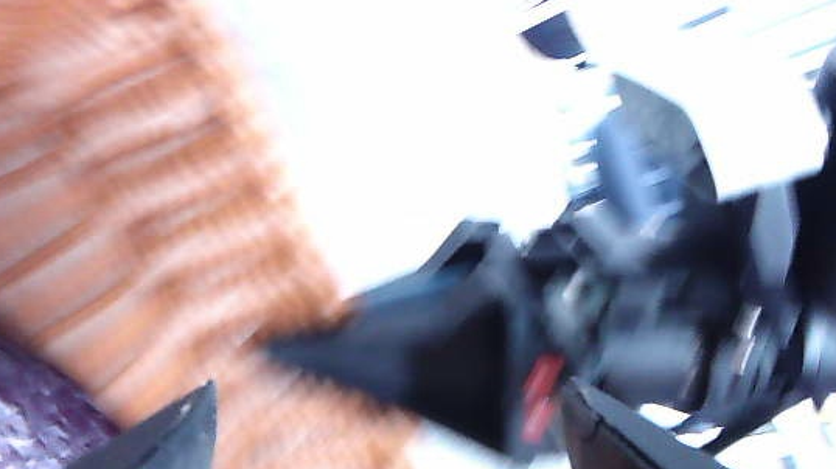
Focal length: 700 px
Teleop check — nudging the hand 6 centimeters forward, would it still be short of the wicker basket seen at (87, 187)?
yes

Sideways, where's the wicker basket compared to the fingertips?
left: 8.9 centimeters

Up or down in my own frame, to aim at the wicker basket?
up

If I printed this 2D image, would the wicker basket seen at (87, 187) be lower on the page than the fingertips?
no

